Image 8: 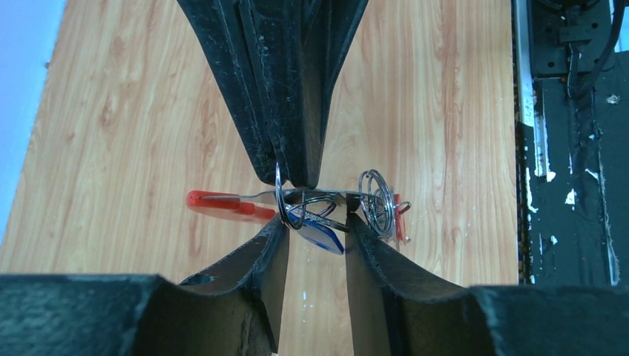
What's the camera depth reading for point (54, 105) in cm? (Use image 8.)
52.2
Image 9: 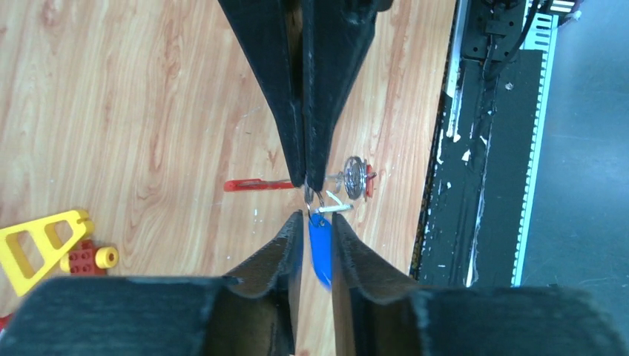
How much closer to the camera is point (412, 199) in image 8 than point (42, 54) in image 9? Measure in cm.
10.1
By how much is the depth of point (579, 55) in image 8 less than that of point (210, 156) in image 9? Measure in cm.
11.0
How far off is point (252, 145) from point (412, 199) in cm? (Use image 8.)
29.3
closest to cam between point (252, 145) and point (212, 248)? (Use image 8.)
point (252, 145)
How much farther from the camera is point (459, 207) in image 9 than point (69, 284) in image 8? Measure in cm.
38.2
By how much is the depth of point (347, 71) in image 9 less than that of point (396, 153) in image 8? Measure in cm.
25.9
